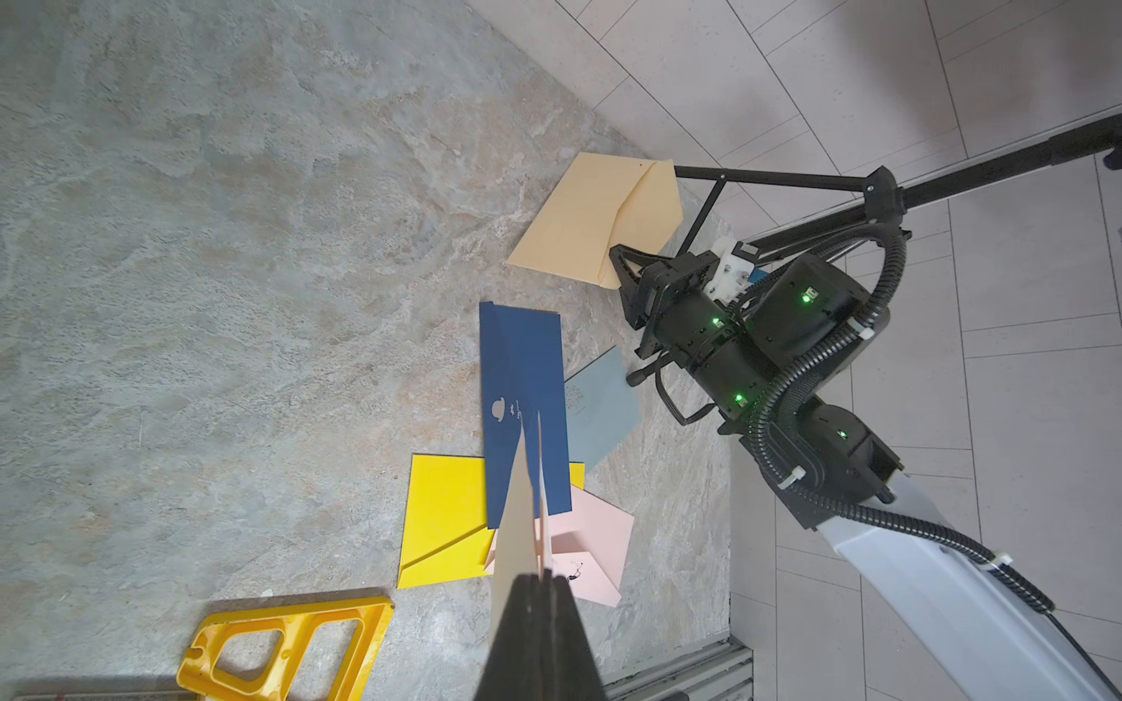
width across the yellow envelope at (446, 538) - 0.082 m.
